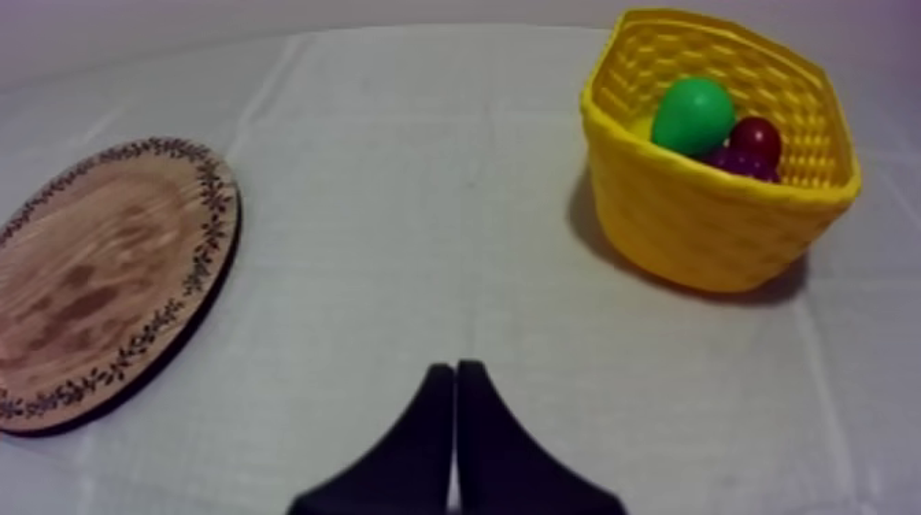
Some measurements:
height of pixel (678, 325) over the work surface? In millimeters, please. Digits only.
0
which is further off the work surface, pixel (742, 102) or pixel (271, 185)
pixel (742, 102)
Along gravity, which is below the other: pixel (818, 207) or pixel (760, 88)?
pixel (760, 88)
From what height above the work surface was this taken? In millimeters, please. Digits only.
261
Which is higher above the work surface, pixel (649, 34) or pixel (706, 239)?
pixel (649, 34)
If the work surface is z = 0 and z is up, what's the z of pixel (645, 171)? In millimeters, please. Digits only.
89
